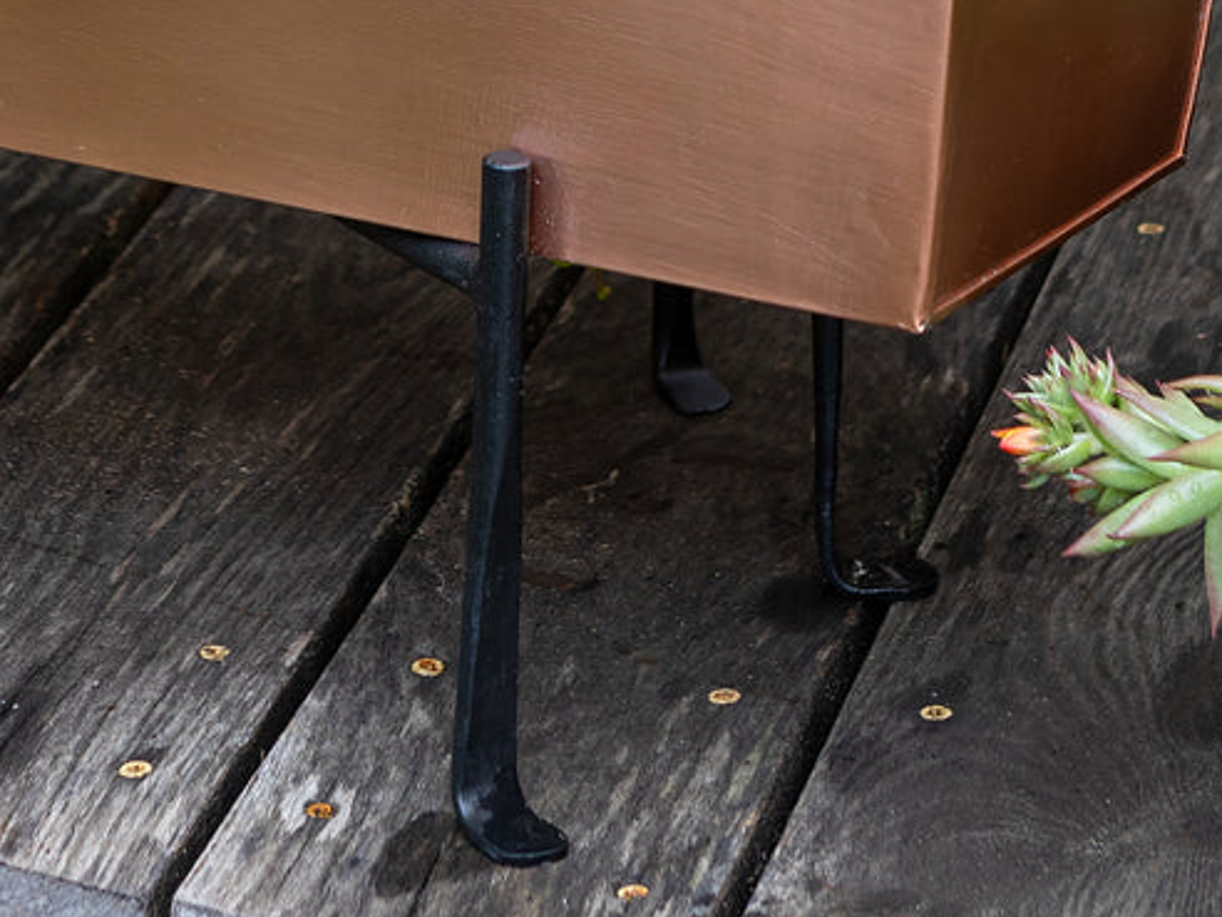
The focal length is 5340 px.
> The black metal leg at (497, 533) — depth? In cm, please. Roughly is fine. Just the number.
144
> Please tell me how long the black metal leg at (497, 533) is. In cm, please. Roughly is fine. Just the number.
19
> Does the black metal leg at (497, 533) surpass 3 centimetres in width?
no
